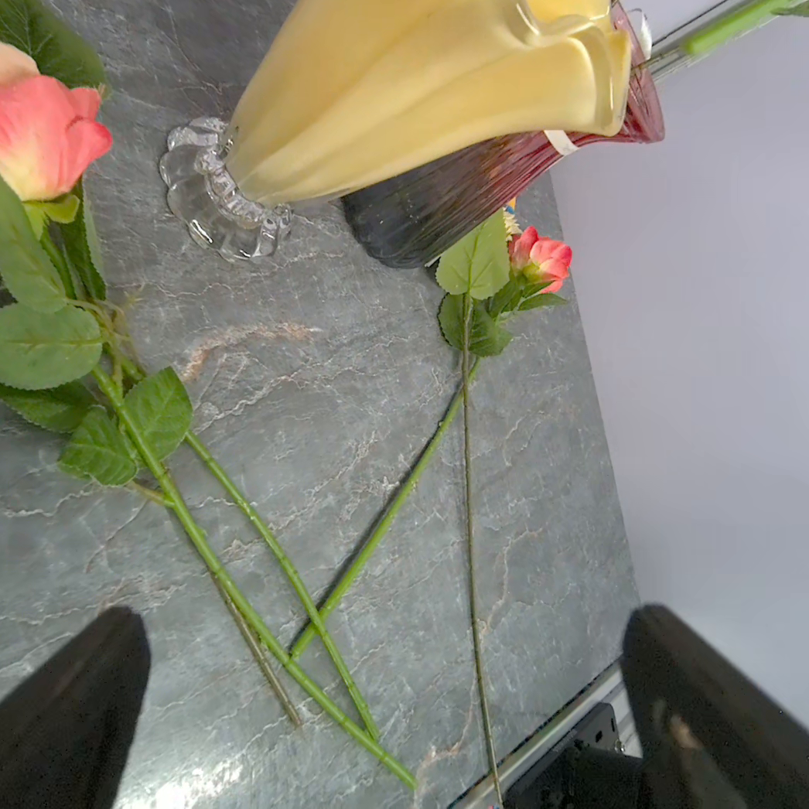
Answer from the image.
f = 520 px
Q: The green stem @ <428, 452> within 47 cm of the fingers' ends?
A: Yes
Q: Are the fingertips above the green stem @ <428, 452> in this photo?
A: No.
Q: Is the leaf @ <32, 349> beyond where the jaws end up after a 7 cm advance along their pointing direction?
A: Yes
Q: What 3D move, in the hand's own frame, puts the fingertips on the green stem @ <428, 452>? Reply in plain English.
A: Go 4.3 cm right, 17.5 cm down and 26.9 cm forward.
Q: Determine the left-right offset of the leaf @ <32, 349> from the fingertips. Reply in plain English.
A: Approximately 13.9 cm left.
